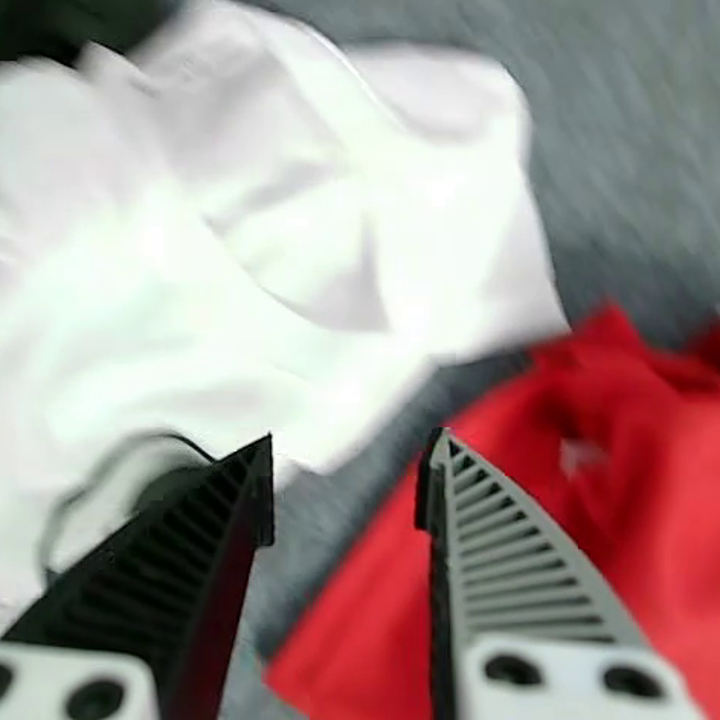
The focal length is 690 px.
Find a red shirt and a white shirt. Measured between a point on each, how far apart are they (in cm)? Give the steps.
Red shirt: pixel (676, 491), depth ≈ 17.7 cm
White shirt: pixel (203, 261), depth ≈ 20.5 cm
Difference across the image ≈ 13.9 cm
Depth difference = 20.5 - 17.7 = 2.8 cm
Distance = √(difference across the image² + depth difference²) = √(13.9² + 2.8²) = 14.2 cm
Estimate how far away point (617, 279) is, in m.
0.231
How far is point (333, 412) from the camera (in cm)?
20.6
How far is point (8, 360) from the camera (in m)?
0.199
